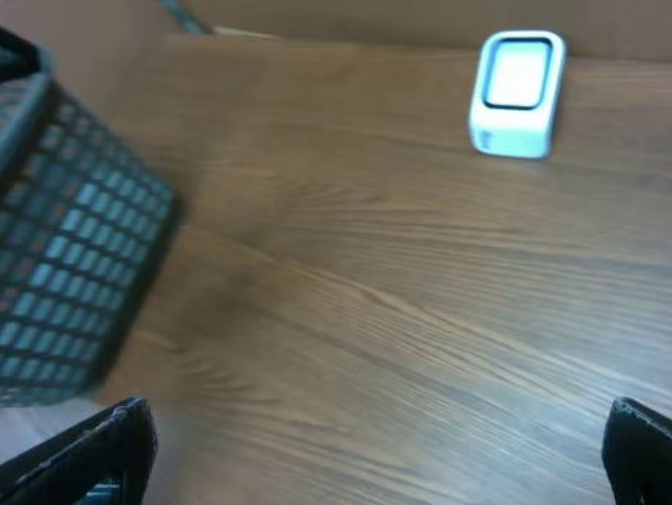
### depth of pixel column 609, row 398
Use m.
0.416 m

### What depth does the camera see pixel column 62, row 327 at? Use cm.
61.0 cm

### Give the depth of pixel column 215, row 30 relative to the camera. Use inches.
38.8 in

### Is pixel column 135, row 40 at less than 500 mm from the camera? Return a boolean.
False

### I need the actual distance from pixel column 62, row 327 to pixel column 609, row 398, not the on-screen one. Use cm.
63.1 cm

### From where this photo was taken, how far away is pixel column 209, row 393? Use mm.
607 mm

